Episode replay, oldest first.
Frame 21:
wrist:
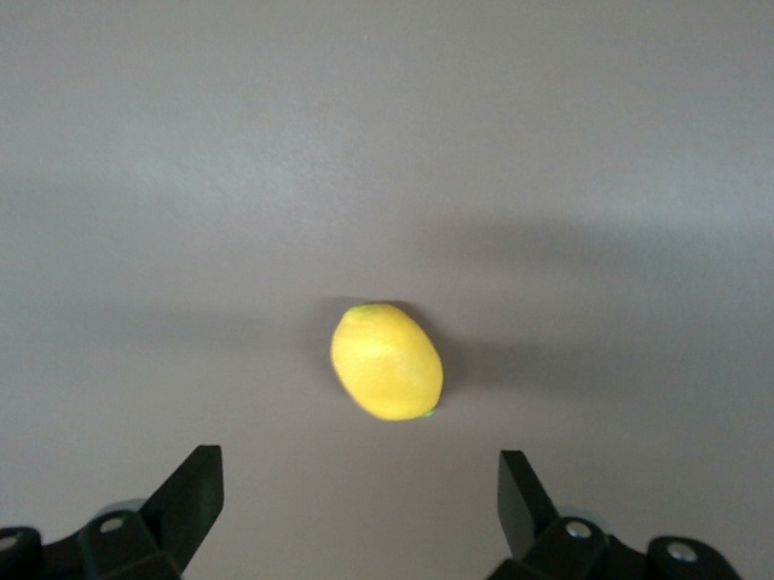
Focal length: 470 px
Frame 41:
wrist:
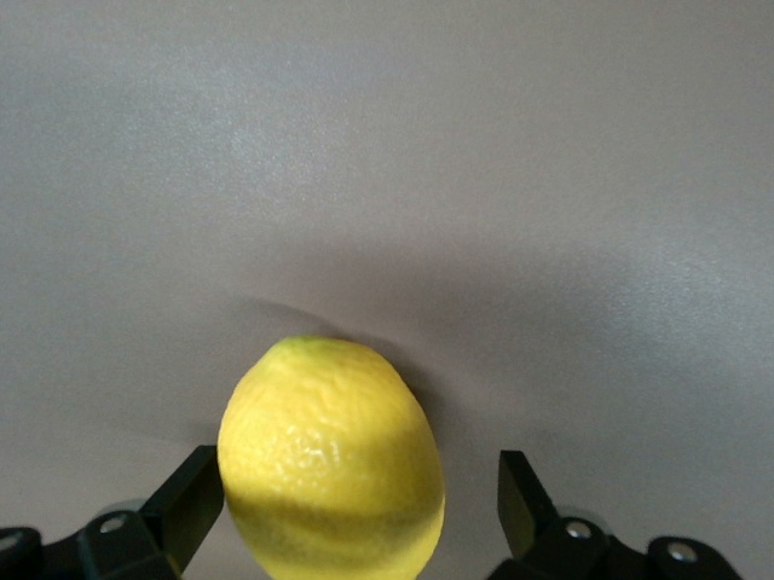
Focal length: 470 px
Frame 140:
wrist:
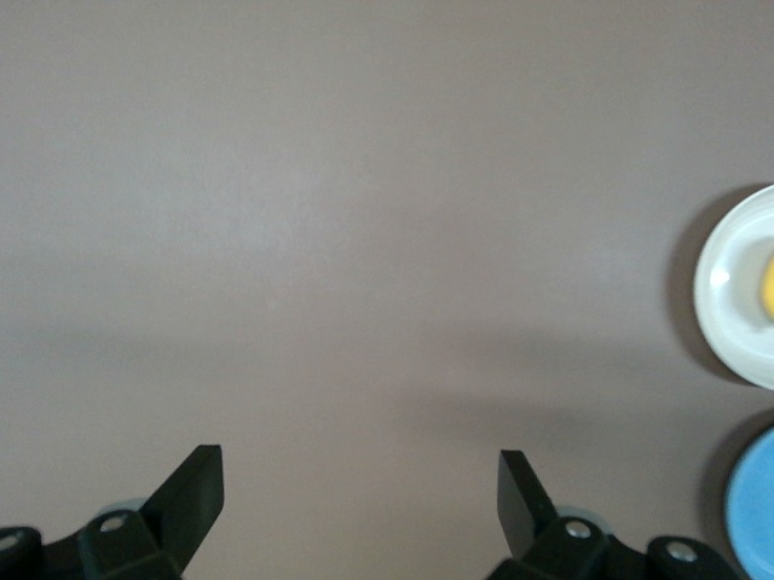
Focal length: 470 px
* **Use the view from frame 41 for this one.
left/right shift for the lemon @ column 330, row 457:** 0.5 centimeters left.
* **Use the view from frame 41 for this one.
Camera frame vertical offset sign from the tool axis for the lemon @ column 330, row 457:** Up.
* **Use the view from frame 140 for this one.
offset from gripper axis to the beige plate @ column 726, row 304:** 33.0 centimeters right, 2.9 centimeters up.
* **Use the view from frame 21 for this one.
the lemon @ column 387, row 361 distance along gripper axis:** 13.1 centimeters.
